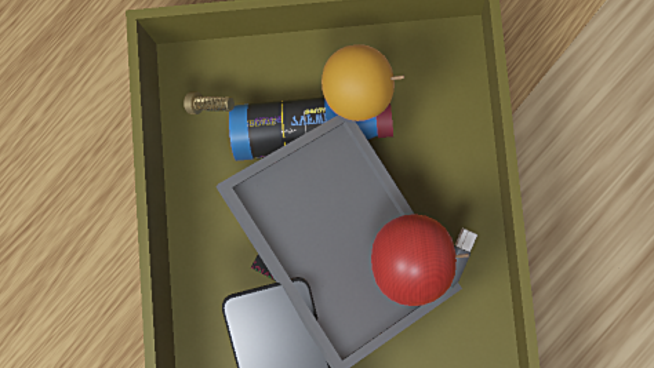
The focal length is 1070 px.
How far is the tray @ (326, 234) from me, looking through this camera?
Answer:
About 842mm from the camera.
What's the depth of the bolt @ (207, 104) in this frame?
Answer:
Depth: 887mm.
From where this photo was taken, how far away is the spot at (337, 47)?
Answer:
Depth: 930mm.
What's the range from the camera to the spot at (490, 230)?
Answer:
Close to 897mm.
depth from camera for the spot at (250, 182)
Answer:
Somewhere near 835mm.
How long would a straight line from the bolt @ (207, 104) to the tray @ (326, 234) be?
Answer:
Approximately 151mm.
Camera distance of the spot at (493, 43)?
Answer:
The depth is 853mm.
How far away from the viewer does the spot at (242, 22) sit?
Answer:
Approximately 900mm.
